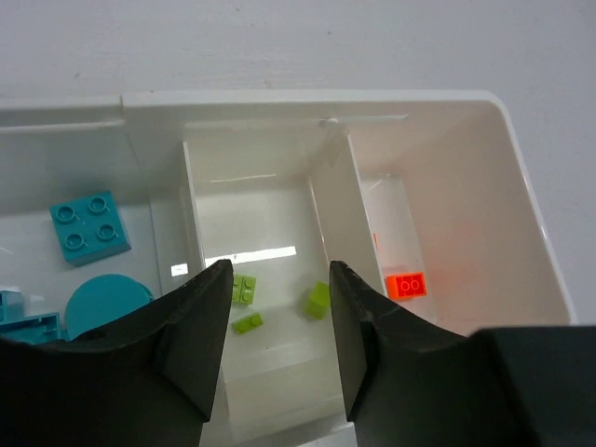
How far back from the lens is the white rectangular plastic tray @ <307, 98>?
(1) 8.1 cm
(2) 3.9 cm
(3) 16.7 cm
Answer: (3)
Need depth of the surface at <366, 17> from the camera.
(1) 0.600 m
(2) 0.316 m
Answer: (2)
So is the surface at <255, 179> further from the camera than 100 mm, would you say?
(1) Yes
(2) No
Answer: (1)
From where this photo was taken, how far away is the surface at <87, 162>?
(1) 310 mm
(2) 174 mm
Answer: (2)
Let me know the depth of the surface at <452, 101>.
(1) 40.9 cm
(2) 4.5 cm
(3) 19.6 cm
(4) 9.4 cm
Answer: (3)
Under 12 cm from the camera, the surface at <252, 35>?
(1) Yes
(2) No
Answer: (2)
